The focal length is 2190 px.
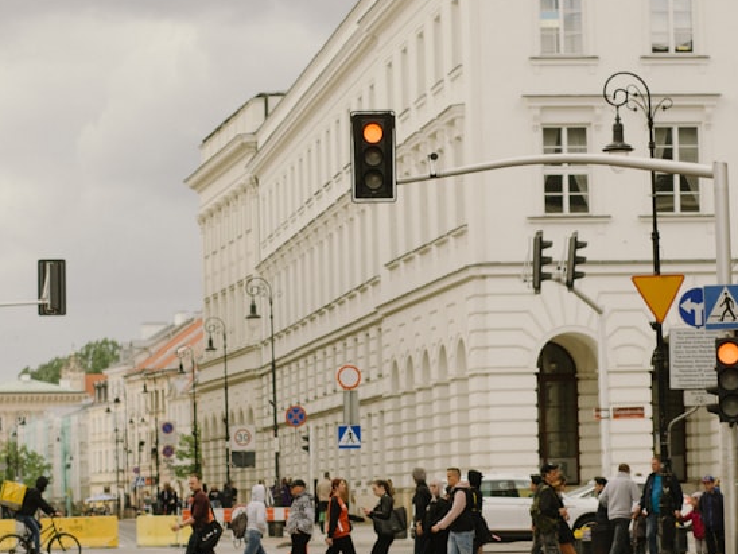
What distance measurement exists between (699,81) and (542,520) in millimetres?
35274

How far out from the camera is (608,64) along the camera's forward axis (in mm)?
63103

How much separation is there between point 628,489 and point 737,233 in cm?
3016

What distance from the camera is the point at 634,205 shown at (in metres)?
63.0

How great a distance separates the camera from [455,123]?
64067 millimetres

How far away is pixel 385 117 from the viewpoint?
2338 centimetres

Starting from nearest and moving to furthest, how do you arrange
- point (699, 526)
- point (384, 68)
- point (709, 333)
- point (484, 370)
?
point (709, 333) → point (699, 526) → point (484, 370) → point (384, 68)

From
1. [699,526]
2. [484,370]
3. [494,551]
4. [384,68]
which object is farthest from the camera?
[384,68]

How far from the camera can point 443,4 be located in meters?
66.2

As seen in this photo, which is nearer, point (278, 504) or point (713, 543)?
point (713, 543)

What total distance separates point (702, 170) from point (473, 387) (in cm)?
3479

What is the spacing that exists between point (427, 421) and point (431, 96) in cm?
1017

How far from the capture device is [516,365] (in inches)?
2423

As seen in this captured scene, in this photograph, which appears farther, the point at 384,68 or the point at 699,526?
the point at 384,68

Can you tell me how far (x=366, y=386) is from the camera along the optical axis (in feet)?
259

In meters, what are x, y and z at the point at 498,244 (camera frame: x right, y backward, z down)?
(3.67, -61.91, -0.91)

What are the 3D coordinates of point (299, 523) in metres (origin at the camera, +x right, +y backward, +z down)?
(-1.06, -33.43, 3.76)

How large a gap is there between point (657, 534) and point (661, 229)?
2825 cm

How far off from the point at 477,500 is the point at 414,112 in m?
38.8

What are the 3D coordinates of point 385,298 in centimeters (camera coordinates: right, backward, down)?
(58, -7619, 75)

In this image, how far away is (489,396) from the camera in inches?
2416

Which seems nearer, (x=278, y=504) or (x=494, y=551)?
(x=494, y=551)

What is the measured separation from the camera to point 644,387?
61.0 m
